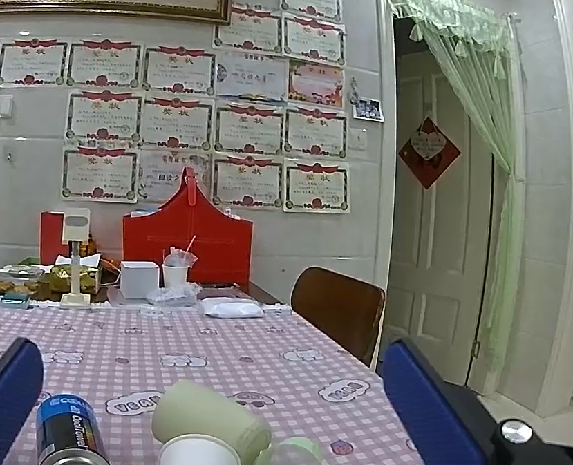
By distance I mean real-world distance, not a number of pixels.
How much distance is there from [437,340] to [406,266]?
50.1 centimetres

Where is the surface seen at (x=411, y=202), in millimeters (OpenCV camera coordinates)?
(776, -181, 2556)

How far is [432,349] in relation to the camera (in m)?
2.44

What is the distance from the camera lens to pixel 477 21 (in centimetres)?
186.8

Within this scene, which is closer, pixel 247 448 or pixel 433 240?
pixel 247 448

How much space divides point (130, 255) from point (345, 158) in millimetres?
913

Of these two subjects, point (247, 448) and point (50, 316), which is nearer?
point (247, 448)

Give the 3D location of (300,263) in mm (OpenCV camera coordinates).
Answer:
(55, 120, 1661)

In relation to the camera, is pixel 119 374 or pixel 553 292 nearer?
pixel 119 374

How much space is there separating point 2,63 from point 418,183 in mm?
2266

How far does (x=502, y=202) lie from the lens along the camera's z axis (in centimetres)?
210.8

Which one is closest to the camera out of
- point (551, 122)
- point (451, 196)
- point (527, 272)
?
point (551, 122)

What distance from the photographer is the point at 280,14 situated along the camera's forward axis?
1.55 metres

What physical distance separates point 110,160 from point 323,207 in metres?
0.82

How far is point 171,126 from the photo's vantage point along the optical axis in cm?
145.2

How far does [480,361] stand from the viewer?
2.20 m

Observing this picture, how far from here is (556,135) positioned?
1.85 m

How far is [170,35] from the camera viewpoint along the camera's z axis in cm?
142.0

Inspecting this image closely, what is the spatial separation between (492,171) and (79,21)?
212.7 cm

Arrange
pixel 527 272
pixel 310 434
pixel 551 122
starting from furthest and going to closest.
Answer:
pixel 527 272
pixel 551 122
pixel 310 434

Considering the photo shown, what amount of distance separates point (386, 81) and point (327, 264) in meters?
0.81

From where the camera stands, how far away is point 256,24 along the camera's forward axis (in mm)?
1526

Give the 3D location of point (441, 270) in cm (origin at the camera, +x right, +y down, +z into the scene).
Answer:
(92.4, 22.4, 241.3)
